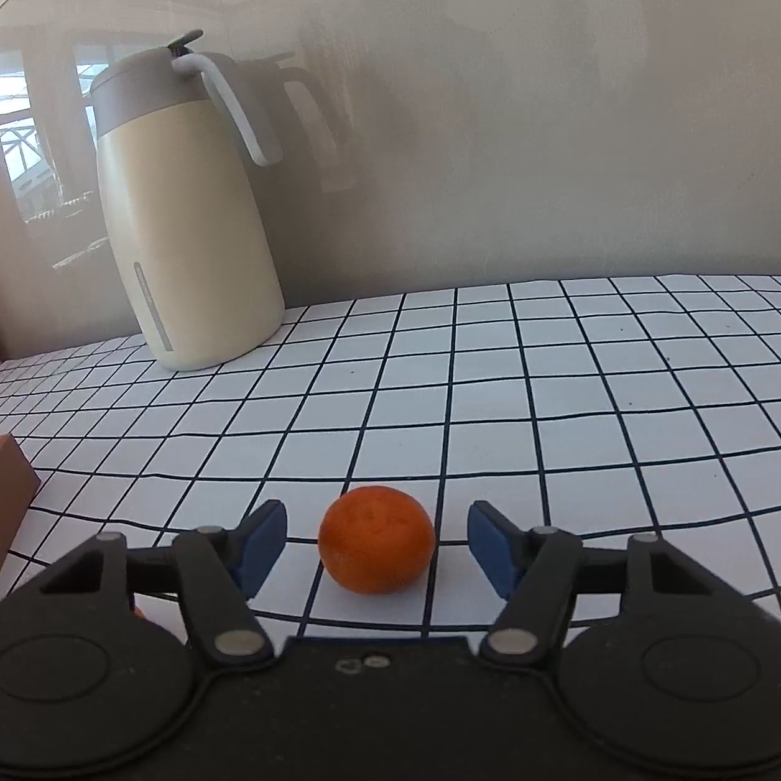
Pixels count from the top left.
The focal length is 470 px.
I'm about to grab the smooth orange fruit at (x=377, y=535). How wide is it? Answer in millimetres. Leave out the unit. 42
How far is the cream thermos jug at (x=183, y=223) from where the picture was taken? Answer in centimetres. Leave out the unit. 30.9
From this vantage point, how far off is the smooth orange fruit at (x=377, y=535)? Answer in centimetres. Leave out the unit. 15.2
